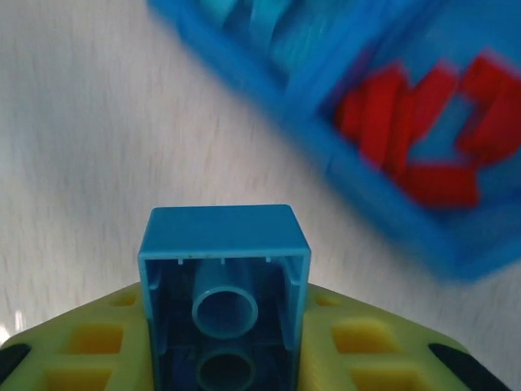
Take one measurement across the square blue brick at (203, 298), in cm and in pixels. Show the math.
Actual span ≈ 3.0 cm
Endpoints: (144, 298), (304, 298)
Apparent span = 304 − 144 = 160 px
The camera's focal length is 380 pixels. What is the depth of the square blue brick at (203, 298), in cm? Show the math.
Depth = focal length × actual span ÷ apparent span = 380 × 3.0 ÷ 160 = 7.1 cm
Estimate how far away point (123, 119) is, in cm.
31.6
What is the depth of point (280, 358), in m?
0.082
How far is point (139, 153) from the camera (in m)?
0.307
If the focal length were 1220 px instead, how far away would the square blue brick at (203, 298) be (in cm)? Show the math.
Depth = focal length × actual span ÷ apparent span = 1220 × 3.0 ÷ 160 = 22.9 cm
